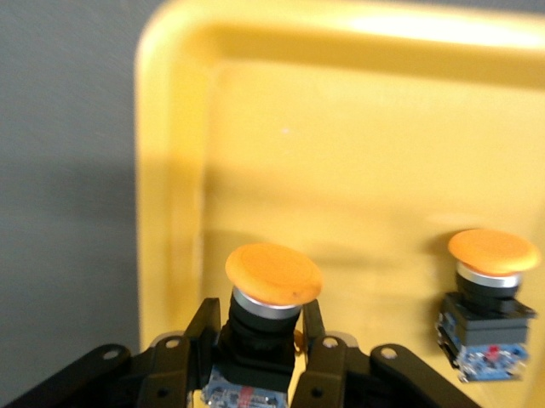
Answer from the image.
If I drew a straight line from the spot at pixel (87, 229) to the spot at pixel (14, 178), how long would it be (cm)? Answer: 5.0 cm
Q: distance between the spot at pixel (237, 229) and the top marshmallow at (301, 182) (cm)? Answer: Can't see any top marshmallow
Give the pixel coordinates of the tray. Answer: (341, 128)
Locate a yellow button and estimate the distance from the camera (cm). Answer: (272, 275), 12.3 cm
